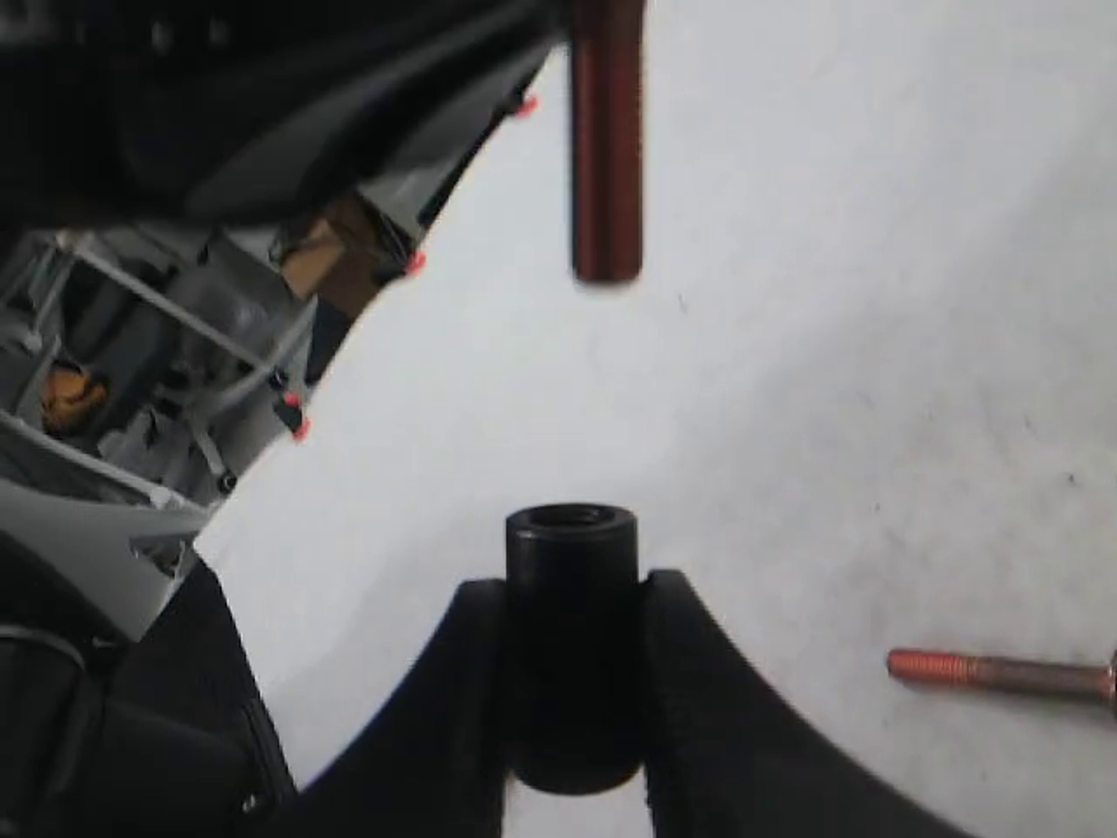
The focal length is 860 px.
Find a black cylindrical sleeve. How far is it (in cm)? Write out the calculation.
Position in the image: (575, 648)
Edge pixels: (571, 503), (574, 793)
Span in the image = sqrt((574 - 571)^2 + (793 - 503)^2) = 290 px
Real span ≈ 3.7 cm
Distance from the camera = focal length * real span / span in the image = 860 * 3.7 / 290 = 11.0 cm
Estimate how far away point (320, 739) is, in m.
0.431
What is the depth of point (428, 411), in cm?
52.6
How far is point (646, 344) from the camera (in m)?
0.414
